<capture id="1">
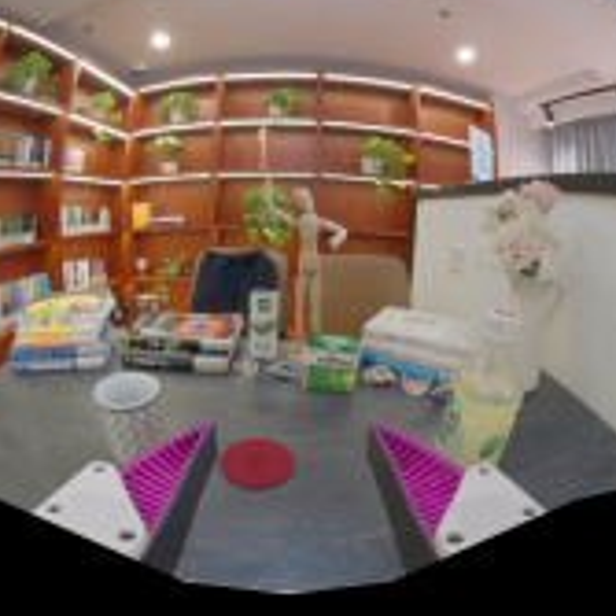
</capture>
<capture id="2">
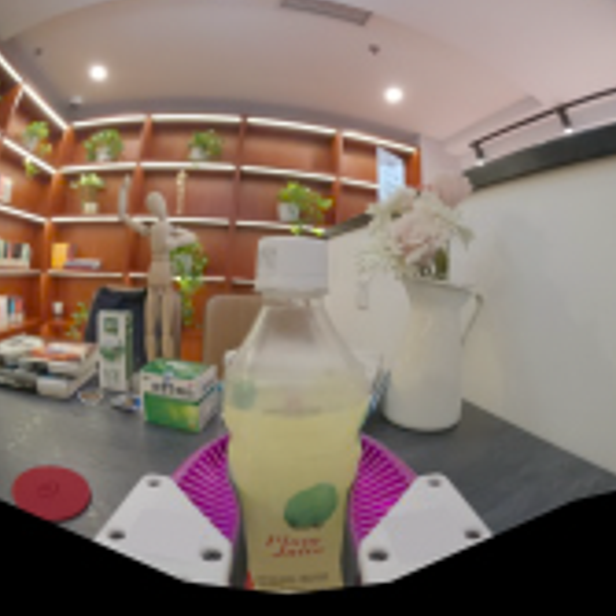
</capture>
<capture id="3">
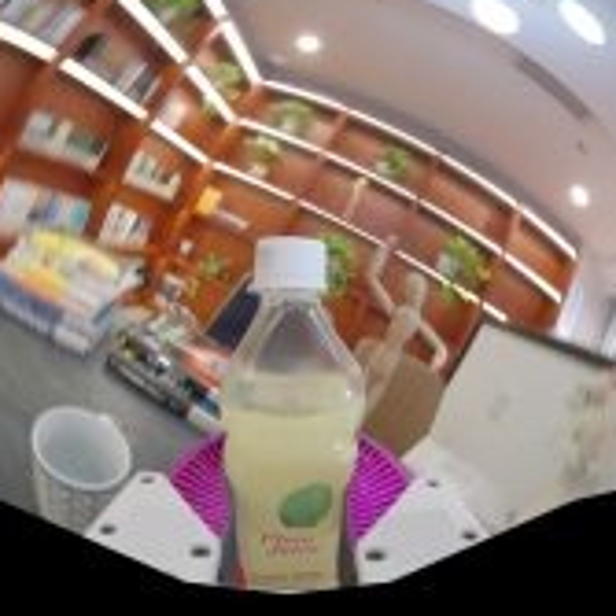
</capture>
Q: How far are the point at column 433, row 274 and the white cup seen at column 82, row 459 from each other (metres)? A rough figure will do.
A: 2.37
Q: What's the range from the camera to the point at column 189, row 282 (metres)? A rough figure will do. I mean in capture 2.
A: 2.07
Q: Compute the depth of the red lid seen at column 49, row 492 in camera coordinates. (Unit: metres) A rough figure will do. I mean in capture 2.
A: 0.17
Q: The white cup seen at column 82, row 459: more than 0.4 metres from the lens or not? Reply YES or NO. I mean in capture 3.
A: NO
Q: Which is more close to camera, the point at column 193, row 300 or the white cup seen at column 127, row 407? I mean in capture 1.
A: white cup seen at column 127, row 407
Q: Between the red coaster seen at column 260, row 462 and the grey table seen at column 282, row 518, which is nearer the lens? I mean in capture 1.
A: grey table
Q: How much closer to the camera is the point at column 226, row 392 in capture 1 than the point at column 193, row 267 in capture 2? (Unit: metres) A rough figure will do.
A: 1.70
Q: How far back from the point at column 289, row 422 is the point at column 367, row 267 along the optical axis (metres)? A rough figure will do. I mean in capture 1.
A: 0.80
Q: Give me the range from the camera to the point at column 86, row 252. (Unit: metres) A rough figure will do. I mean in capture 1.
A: 2.13
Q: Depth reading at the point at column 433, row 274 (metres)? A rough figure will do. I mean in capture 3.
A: 2.25
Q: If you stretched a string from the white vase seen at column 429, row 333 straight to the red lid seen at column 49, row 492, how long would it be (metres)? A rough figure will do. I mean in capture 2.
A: 0.47
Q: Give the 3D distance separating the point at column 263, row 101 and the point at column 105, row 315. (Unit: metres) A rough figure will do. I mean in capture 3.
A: 2.64
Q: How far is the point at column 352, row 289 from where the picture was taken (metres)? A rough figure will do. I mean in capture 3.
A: 2.43
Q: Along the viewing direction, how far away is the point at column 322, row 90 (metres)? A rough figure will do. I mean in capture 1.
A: 2.22
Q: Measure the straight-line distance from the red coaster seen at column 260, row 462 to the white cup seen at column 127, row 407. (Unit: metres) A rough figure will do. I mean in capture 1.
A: 0.16
